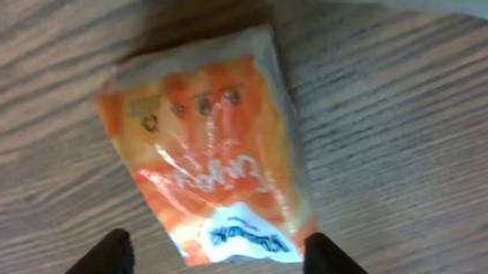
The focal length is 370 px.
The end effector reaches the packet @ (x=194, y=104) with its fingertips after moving 0.009 meters left, 0.034 meters up and 0.015 meters forward.
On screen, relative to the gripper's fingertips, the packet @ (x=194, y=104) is higher.
